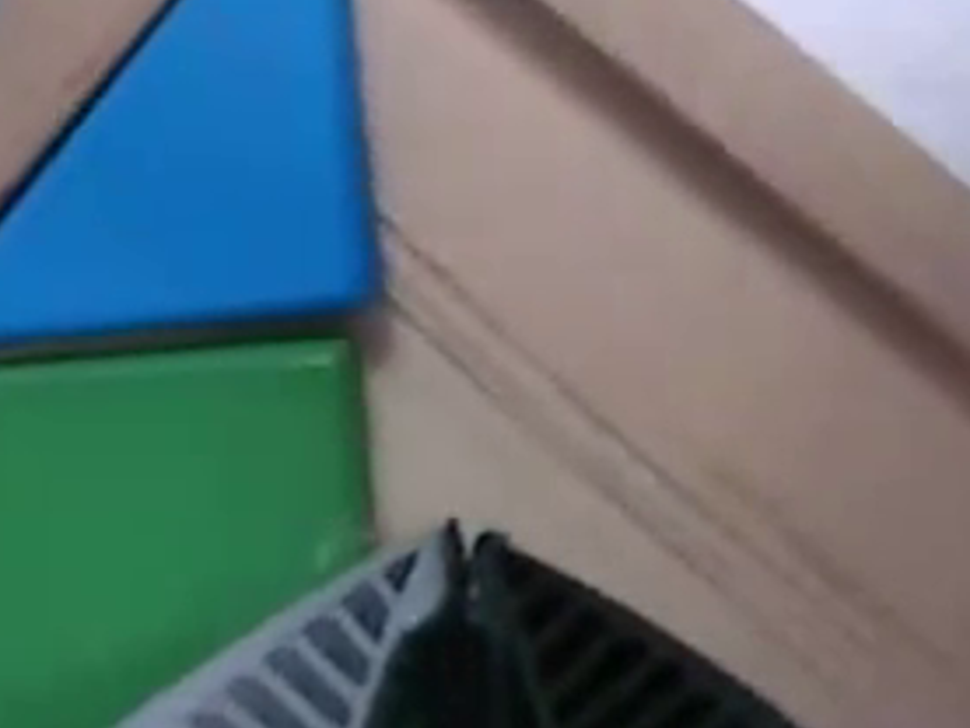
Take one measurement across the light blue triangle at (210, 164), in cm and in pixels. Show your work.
Actual size ≈ 2.7 cm
Edges: (109, 84), (370, 291)
Size in the image = √((370 − 109)² + (291 − 84)²) = 333 px
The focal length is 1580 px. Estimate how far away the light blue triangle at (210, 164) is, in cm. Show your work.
Distance = focal length × actual size ÷ size in the image = 1580 × 2.7 ÷ 333 = 12.8 cm
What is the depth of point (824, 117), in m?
0.126
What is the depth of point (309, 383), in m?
0.126
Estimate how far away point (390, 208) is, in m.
0.131
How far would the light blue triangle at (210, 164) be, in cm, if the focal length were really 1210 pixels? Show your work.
Distance = focal length × actual size ÷ size in the image = 1210 × 2.7 ÷ 333 = 9.8 cm
